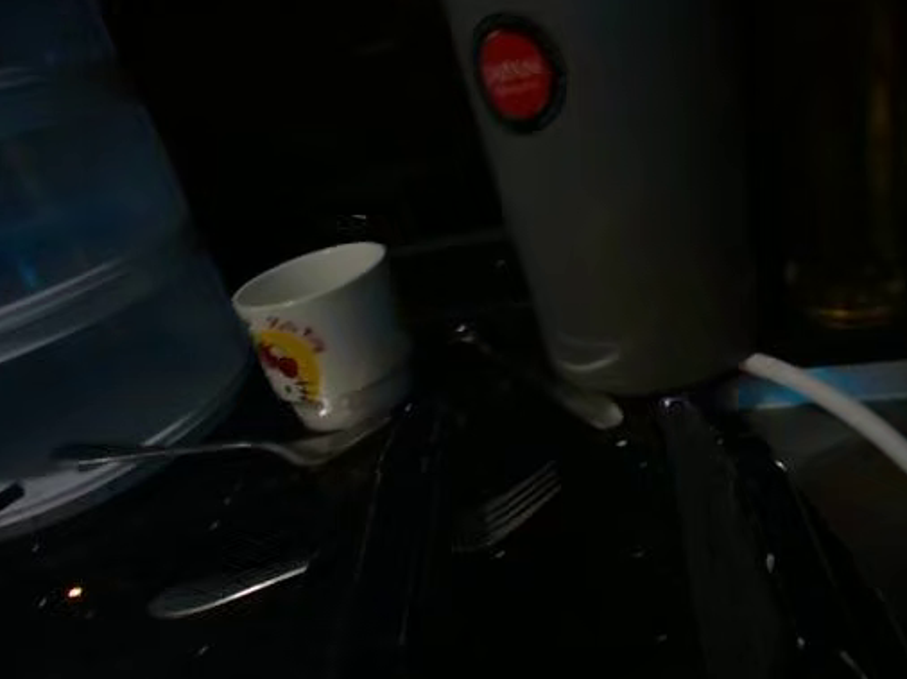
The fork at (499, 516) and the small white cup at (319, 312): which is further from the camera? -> The small white cup.
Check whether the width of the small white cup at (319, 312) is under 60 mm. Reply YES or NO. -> NO.
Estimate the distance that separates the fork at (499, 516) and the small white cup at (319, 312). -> 14.2 cm.
